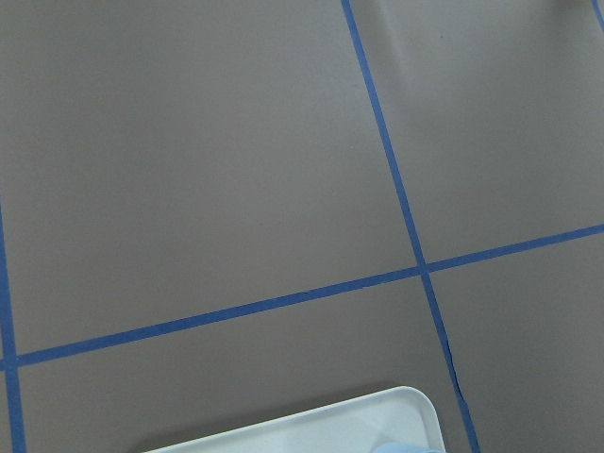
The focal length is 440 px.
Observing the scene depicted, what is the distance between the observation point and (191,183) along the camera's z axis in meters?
0.447

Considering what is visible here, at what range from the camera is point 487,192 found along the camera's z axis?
521mm

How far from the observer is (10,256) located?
1.294 feet

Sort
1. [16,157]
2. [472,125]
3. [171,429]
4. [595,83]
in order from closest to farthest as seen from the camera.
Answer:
[171,429]
[16,157]
[472,125]
[595,83]

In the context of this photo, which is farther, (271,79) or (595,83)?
(595,83)

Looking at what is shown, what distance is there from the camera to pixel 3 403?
1.201 ft

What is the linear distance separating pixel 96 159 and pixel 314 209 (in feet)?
0.735

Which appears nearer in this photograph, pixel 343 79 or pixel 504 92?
pixel 343 79

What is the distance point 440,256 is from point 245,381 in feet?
0.810

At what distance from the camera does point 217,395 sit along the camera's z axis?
40.3 centimetres

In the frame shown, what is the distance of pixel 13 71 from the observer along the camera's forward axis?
1.428ft

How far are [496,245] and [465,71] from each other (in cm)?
22.7

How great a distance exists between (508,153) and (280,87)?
29.0 cm

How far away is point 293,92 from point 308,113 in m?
0.030

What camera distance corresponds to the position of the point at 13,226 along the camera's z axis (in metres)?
0.401

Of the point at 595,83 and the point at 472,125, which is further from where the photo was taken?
the point at 595,83

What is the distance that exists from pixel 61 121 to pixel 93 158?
0.049m

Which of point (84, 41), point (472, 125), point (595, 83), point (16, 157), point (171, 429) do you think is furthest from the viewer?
point (595, 83)

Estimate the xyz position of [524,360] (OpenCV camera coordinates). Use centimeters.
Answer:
(24.2, 14.3, 47.8)

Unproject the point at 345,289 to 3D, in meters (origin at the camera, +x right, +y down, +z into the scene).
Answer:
(0.045, 0.062, 0.455)

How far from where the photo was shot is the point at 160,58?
1.552 ft

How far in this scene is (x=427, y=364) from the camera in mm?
454

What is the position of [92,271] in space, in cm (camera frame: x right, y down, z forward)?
(-19.5, 3.9, 40.6)
